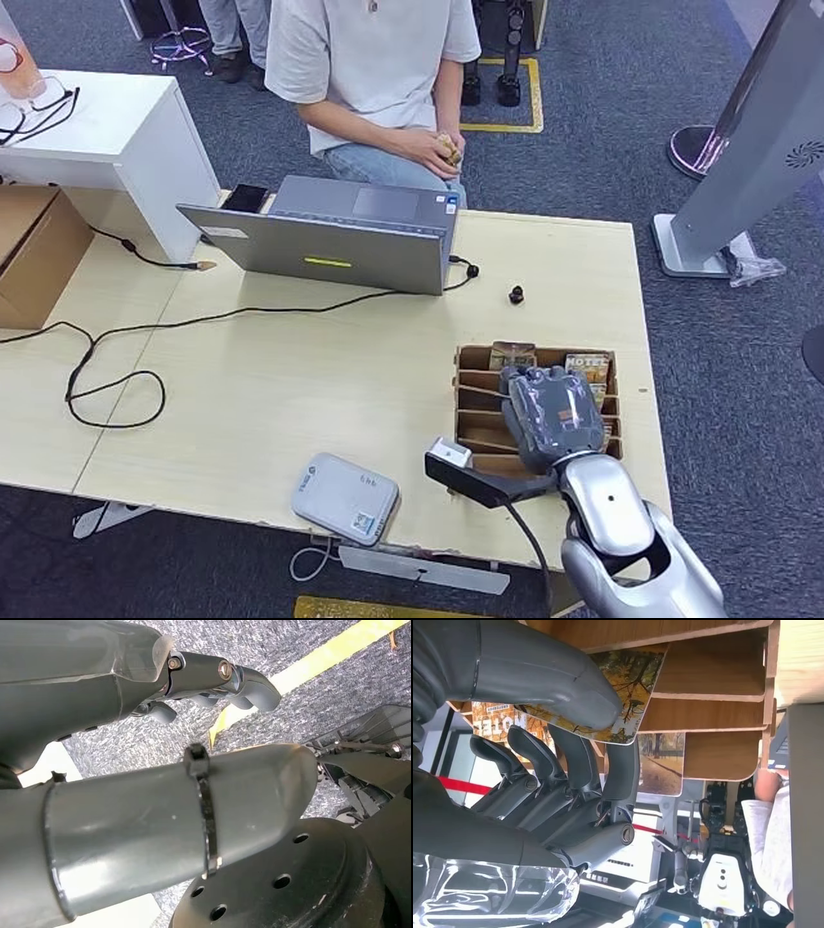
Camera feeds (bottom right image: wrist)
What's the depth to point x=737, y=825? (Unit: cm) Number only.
201.9
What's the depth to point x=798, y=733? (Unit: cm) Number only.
30.1
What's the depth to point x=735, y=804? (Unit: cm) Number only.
210.6
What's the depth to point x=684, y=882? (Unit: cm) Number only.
197.6
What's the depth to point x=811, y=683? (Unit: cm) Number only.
28.7
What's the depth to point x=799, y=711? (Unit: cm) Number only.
31.8
